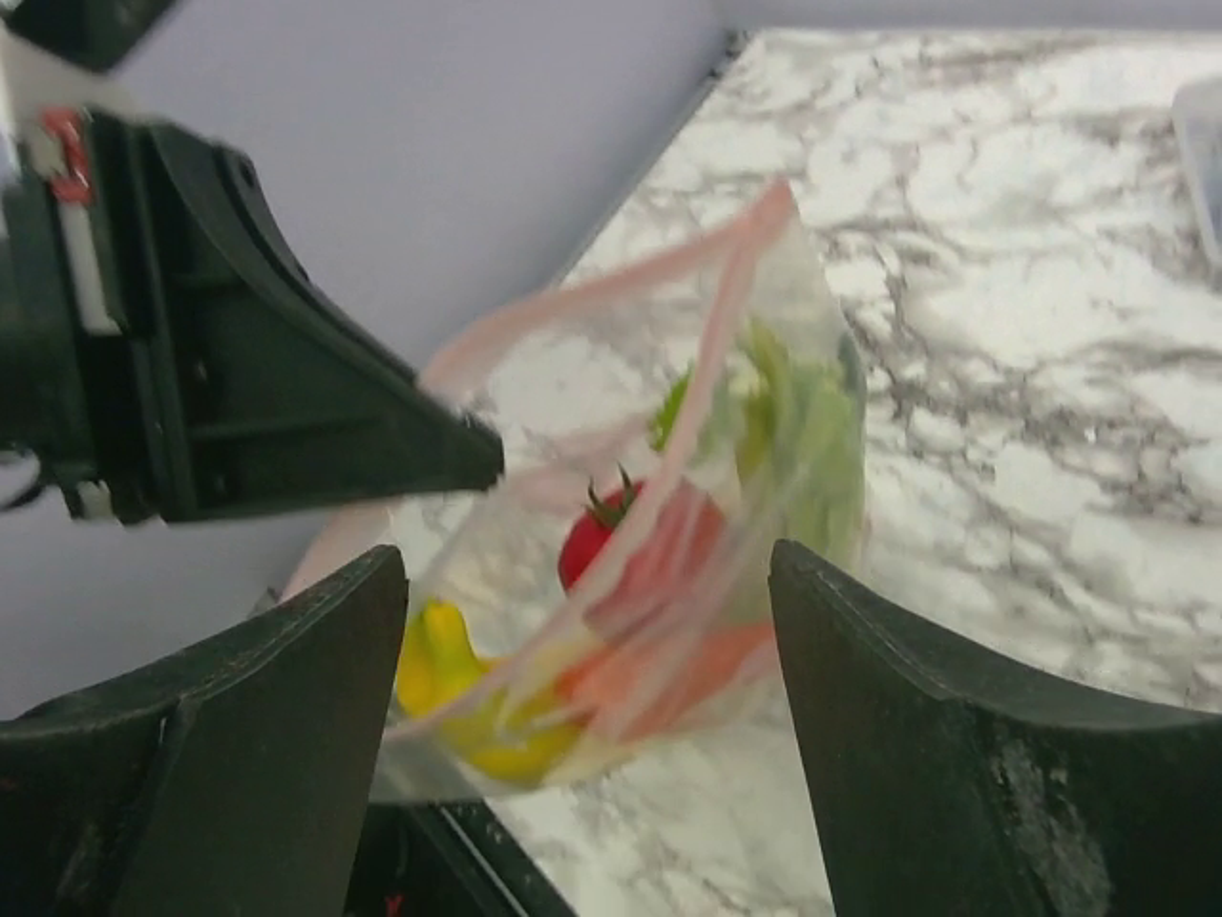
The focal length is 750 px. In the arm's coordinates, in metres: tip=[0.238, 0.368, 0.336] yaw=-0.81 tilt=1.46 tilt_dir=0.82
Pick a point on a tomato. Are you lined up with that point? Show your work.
Tomato: pixel (663, 577)
Where the gripper would land if lowered straight down: (638, 603)
Gap right in the image ~ 0.006 m
Gap up in the image ~ 0.005 m
Image right, in the arm's axes = (cos(yaw), sin(yaw)) = (cos(-0.81), sin(-0.81)) = (0.689, -0.724)
Image up, in the arm's axes = (-sin(yaw), cos(yaw)) = (0.724, 0.689)
Move = gap right * image right + gap up * image up = 0.006 * (0.689, -0.724) + 0.005 * (0.724, 0.689) = (0.008, -0.001) m
New position = tip + move = (0.238, 0.368) + (0.008, -0.001) = (0.246, 0.367) m
Length of the move = sqrt(0.008**2 + (-0.001)**2) = 0.008 m
Lined up (within 0.02 m)? 0.008 < 0.02, so yes
